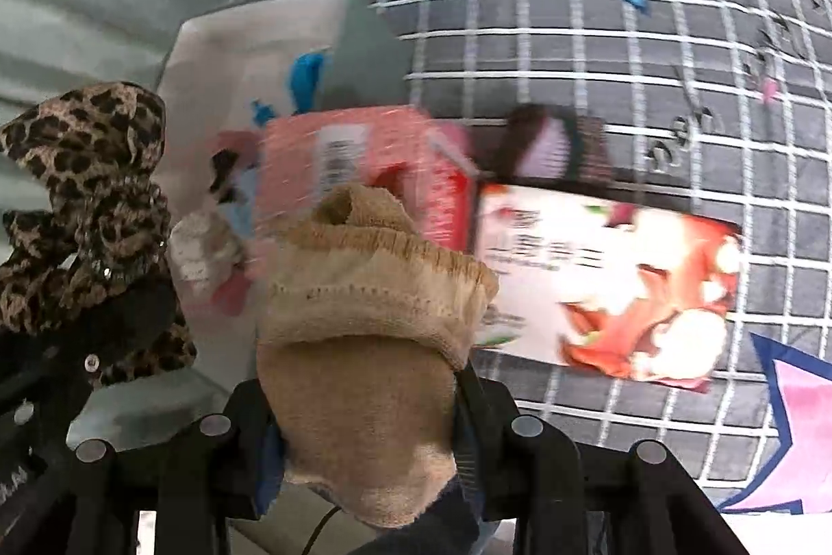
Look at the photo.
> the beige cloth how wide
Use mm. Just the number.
44
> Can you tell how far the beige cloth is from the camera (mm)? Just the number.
87
